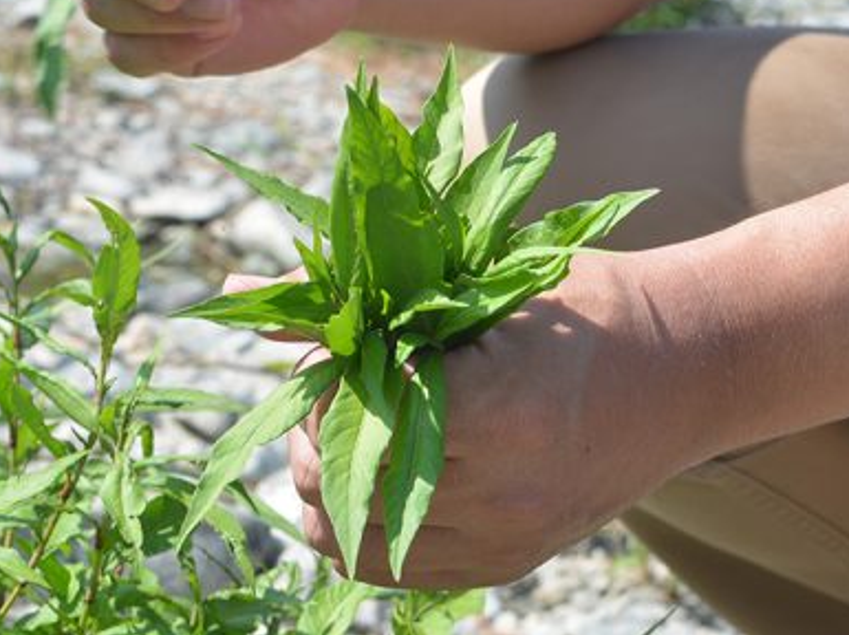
Q1. For a 3 centimeters opening, is the pointed leaf seen at <356, 446> narrow enough?
[1] Yes
[2] No
A1. [1]

Q2. What does the pointed leaf seen at <356, 446> measure lengthwise?
[1] 33.1 centimeters
[2] 3.3 centimeters
[3] 15.3 centimeters
[4] 7.1 centimeters
A2. [4]

Q3. What's the distance to the cut sprig in hand seen at <393, 300> from the camera position?
[1] 94.8 centimeters
[2] 966.9 centimeters
[3] 205.6 centimeters
[4] 445.9 centimeters
A3. [1]

